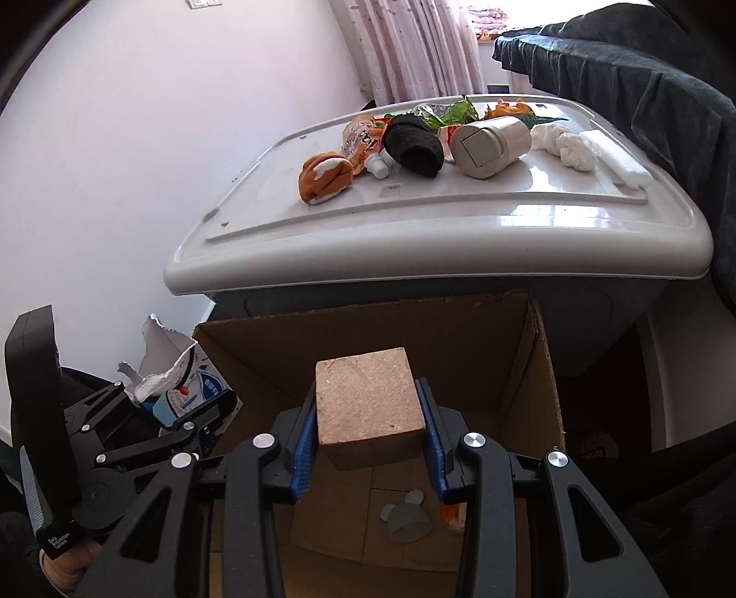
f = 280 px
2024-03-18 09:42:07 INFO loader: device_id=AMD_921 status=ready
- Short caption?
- Gripper holding a block over a cardboard box
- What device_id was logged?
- AMD_921
- Guess how far the black sock @ (414, 144) is from the lens. Use centimeters.
- 20.6 cm
- the depth at the spot at (291, 337), in centimeters?
- 28.8 cm
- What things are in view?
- Gripper, block, cardboard box, white lid, assorted small items, curtain, dark couch
- How far do you reckon the white bin lid @ (459, 230) is from the orange sock @ (324, 177), in centimeters?
- 14.2 cm
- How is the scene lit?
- Daylight, with a darker foreground
